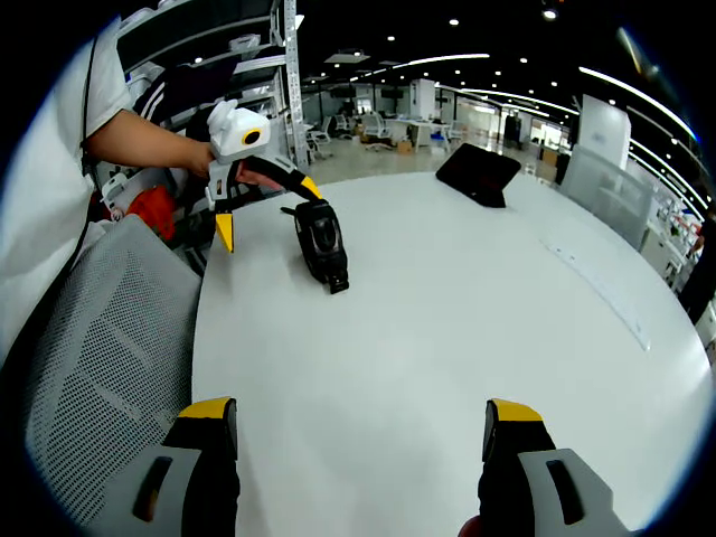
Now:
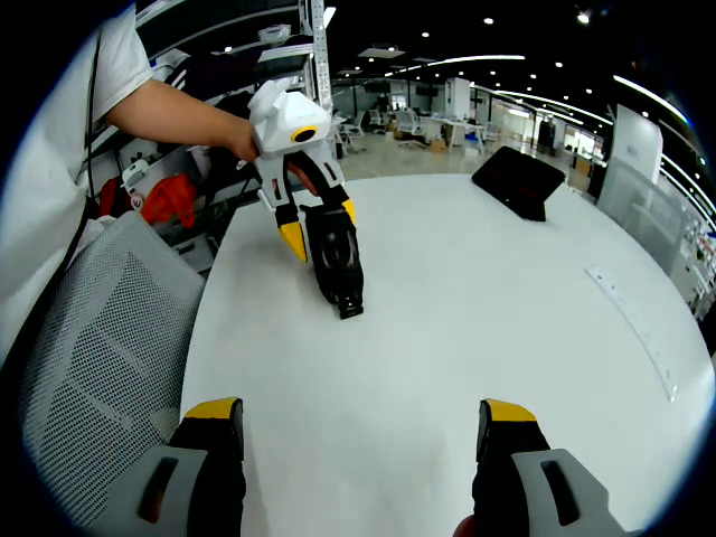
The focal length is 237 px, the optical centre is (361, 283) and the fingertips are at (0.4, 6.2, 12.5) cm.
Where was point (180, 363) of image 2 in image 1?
[184, 354]
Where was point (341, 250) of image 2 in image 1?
[329, 234]
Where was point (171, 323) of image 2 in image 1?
[174, 317]
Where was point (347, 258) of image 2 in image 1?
[333, 243]
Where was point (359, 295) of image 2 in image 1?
[345, 273]
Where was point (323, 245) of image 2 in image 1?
[314, 231]
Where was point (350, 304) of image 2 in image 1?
[338, 281]
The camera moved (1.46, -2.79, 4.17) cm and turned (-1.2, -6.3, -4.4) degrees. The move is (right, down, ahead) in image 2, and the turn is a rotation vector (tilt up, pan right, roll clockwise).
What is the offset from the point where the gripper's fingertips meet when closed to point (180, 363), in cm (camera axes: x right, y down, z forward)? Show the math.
In image 1: (184, 354)
Lens distortion: too large to triangulate
Estimated depth ≈ 20.6 cm
Right of the camera ≈ -21.0 cm
Down from the camera ≈ 9.2 cm
From the fingertips = (right, down, depth) - fingertips = (-21.0, 9.2, 20.6) - (0.4, 6.2, 12.5) = (-21.4, 3.0, 8.1) cm
Between the fingers? no
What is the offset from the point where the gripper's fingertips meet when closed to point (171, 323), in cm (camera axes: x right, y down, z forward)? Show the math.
In image 1: (174, 317)
Lens distortion: too large to triangulate
Estimated depth ≈ 21.5 cm
Right of the camera ≈ -22.7 cm
Down from the camera ≈ 4.8 cm
From the fingertips = (right, down, depth) - fingertips = (-22.7, 4.8, 21.5) - (0.4, 6.2, 12.5) = (-23.1, -1.4, 9.0) cm
Between the fingers? no
